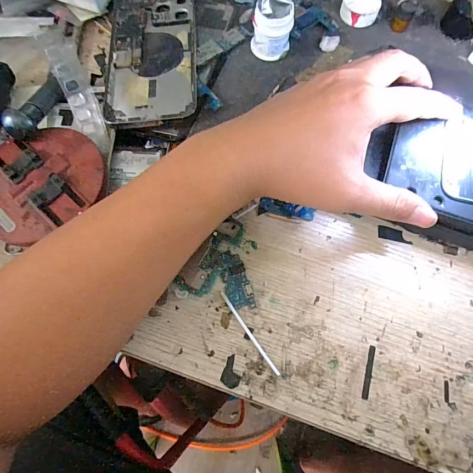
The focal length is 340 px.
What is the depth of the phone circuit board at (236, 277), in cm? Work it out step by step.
Edges: (224, 252), (244, 307)
Real size ≈ 4.5 cm
Size in pixels = √((244 - 224)² + (307 - 252)²) = 59 px
Depth = focal length × real size / size in pixels = 340 × 4.5 / 59 = 25.9 cm
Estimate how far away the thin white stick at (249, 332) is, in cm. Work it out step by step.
Edges: (220, 292), (278, 376)
Real size ≈ 7.4 cm
Size in pixels = √((278 - 220)² + (376 - 292)²) = 102 px
Depth = focal length × real size / size in pixels = 340 × 7.4 / 102 = 24.7 cm
